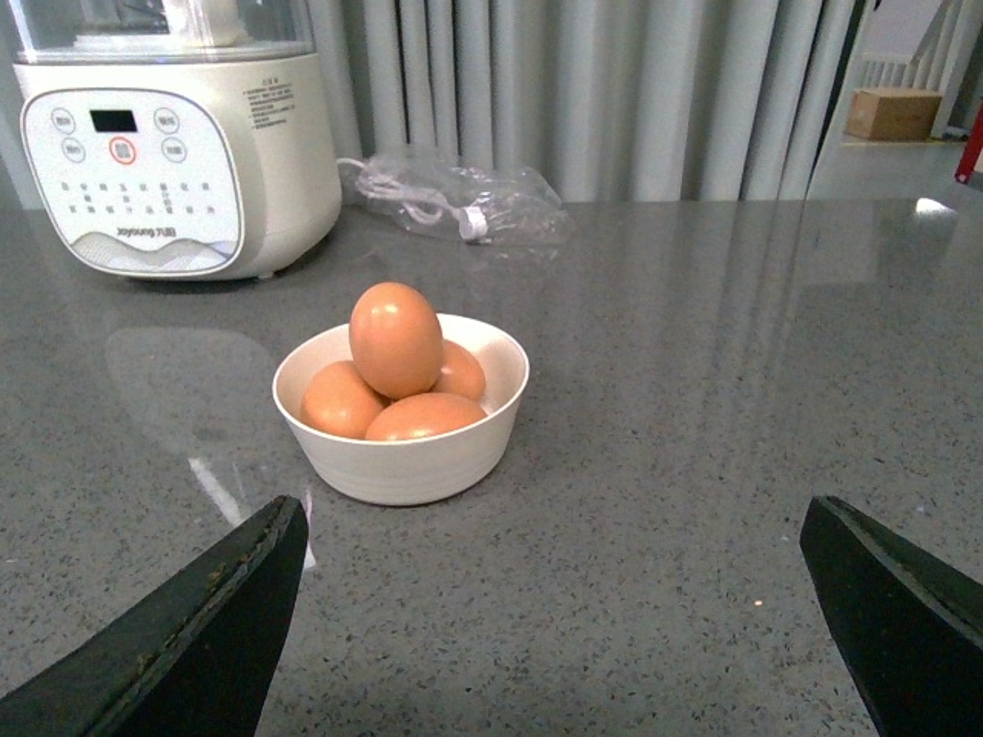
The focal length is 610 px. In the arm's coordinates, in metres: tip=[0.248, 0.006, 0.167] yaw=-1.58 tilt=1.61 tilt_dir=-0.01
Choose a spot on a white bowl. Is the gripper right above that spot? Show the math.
White bowl: at (407, 452)
Going straight down, the gripper lands: below the image
Error right in the image ~ -0.044 m
Error up in the image ~ 0.120 m
Image right, in the arm's axes = (cos(yaw), sin(yaw)) = (cos(-1.58), sin(-1.58)) = (-0.009, -1.000)
Image up, in the arm's axes = (-sin(yaw), cos(yaw)) = (1.000, -0.009)
Move = error right * image right + error up * image up = -0.044 * (-0.009, -1.000) + 0.120 * (1.000, -0.009) = (0.120, 0.043) m
Goal = tip + move = (0.248, 0.006) + (0.120, 0.043) = (0.368, 0.049) m
Distance to move = sqrt(0.120**2 + 0.043**2) = 0.127 m
Lined up (within 0.02 m)? 0.127 >= 0.02, so no
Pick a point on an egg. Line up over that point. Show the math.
Egg: at (397, 340)
Going straight down, the gripper lands: below the image
Error right in the image ~ -0.050 m
Error up in the image ~ 0.161 m
Image right, in the arm's axes = (cos(yaw), sin(yaw)) = (cos(-1.58), sin(-1.58)) = (-0.009, -1.000)
Image up, in the arm's axes = (-sin(yaw), cos(yaw)) = (1.000, -0.009)
Move = error right * image right + error up * image up = -0.050 * (-0.009, -1.000) + 0.161 * (1.000, -0.009) = (0.161, 0.049) m
Goal = tip + move = (0.248, 0.006) + (0.161, 0.049) = (0.409, 0.055) m
Distance to move = sqrt(0.161**2 + 0.049**2) = 0.168 m
Lined up to begin with (within 0.02 m)? 0.168 >= 0.02, so no
